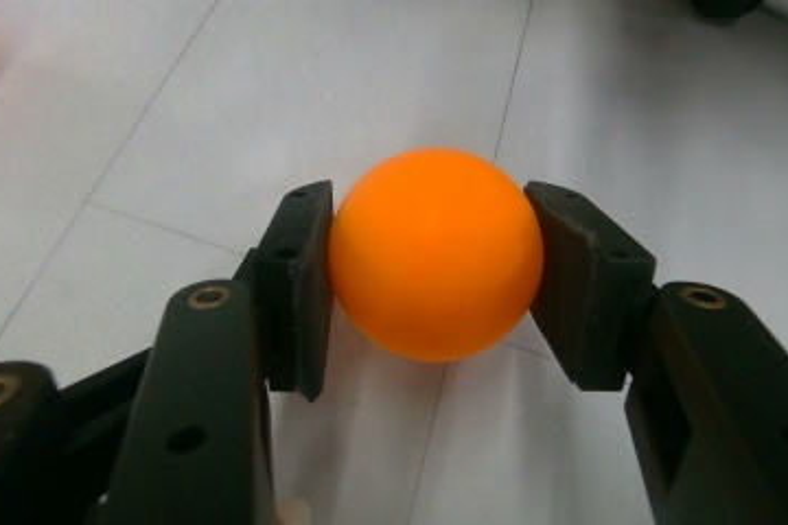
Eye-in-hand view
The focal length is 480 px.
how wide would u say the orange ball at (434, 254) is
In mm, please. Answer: That'd be about 35 mm.
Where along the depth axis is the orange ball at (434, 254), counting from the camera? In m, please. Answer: Around 0.069 m.
